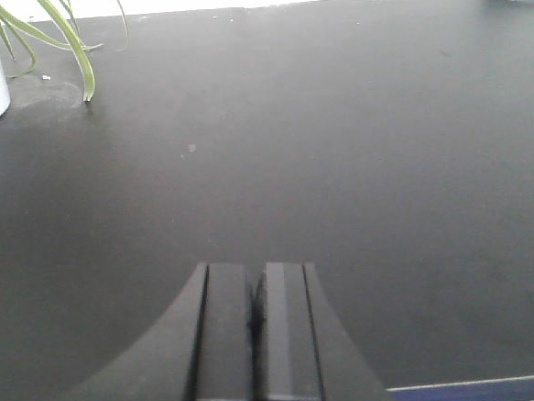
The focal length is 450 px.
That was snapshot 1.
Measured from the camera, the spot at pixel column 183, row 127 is 0.47 m away.
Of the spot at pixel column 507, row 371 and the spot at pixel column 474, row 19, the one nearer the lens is the spot at pixel column 507, row 371.
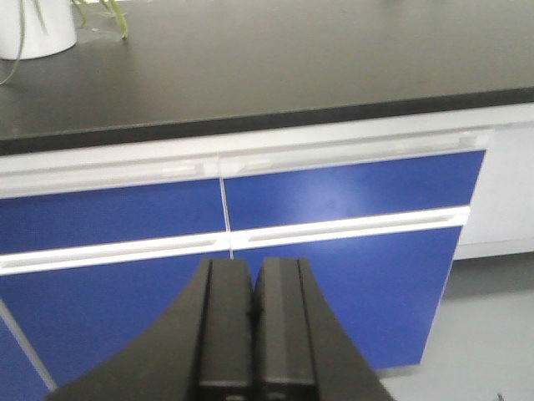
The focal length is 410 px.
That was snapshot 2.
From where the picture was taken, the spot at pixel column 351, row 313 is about 0.82 m away.
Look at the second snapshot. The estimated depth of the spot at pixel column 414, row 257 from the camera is 0.73 m.
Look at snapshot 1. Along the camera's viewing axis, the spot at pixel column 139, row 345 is 0.08 m out.
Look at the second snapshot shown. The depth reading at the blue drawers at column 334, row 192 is 0.62 m.
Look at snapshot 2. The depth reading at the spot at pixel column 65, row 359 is 0.79 m.
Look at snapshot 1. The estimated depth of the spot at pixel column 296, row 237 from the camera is 0.33 m.
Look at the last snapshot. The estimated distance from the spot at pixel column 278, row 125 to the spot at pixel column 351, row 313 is 0.48 m.
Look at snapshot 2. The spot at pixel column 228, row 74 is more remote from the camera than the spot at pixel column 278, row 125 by 0.10 m.
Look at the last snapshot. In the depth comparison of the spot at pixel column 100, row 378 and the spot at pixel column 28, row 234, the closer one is the spot at pixel column 100, row 378.
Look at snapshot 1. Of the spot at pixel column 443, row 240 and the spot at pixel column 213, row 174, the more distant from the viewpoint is the spot at pixel column 213, row 174.
